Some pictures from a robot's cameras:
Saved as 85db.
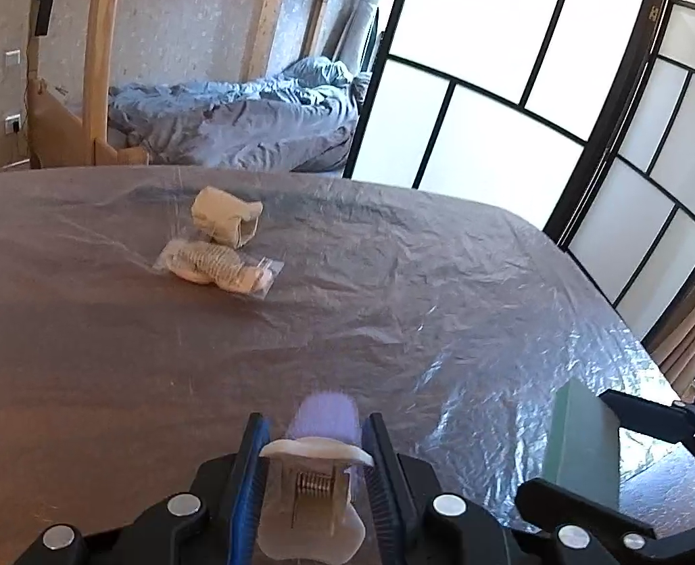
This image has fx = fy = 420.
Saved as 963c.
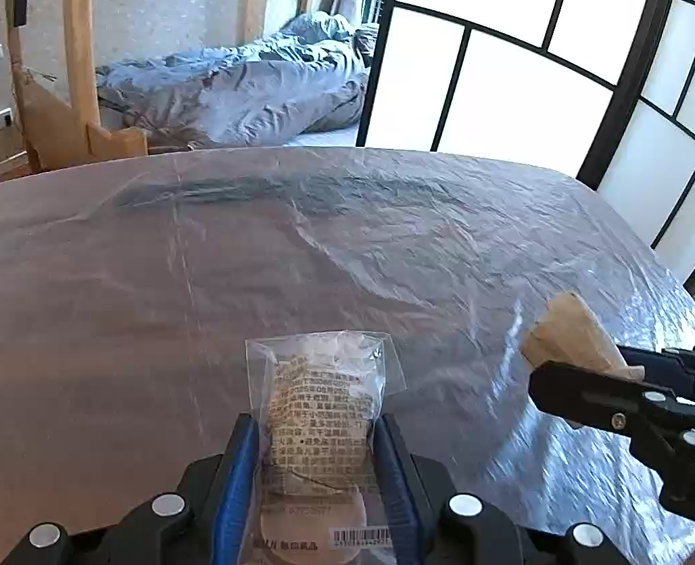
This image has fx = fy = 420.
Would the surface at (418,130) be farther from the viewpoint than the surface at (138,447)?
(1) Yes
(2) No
(1)
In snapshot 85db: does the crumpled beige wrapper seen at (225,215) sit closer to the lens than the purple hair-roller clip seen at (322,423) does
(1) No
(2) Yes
(1)
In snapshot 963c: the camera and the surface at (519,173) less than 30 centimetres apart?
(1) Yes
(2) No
(2)
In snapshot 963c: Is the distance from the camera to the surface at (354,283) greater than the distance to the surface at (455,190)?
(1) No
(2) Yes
(1)
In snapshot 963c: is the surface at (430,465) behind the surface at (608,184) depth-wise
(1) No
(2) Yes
(1)
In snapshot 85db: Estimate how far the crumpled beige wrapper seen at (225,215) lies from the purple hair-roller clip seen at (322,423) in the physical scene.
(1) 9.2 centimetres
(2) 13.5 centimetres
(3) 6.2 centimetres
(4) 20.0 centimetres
(4)
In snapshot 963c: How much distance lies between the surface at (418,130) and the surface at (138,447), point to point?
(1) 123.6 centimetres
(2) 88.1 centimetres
(1)
